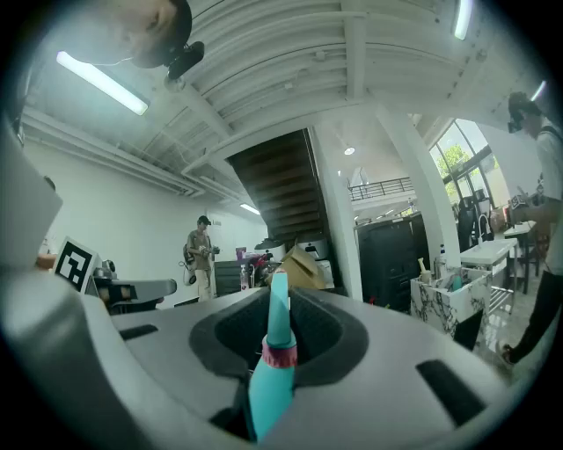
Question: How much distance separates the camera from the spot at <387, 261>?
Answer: 1.03m

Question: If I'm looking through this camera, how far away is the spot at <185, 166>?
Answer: 1.94m

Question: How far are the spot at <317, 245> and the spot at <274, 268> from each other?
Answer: 0.86m

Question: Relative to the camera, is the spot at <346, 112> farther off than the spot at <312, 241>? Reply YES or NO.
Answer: NO

